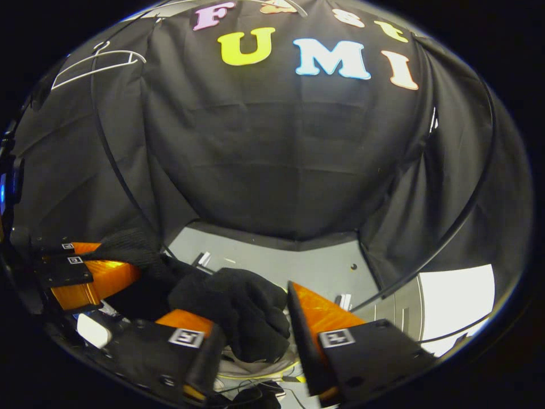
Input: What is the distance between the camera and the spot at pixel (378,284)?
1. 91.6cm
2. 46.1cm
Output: 1
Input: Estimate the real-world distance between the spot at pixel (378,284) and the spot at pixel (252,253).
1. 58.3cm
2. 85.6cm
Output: 2
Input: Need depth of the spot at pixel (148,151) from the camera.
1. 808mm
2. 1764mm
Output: 1
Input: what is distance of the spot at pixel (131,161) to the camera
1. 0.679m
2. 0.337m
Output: 1
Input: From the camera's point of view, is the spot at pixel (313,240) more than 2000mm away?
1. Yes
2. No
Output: 2
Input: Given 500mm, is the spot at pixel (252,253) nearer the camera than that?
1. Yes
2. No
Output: 2
